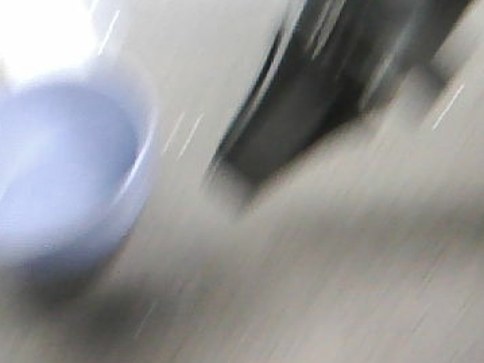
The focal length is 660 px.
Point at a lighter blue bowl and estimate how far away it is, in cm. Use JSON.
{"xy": [41, 178], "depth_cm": 52.1}
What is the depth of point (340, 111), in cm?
27.9
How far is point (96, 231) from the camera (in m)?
0.453
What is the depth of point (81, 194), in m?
0.512
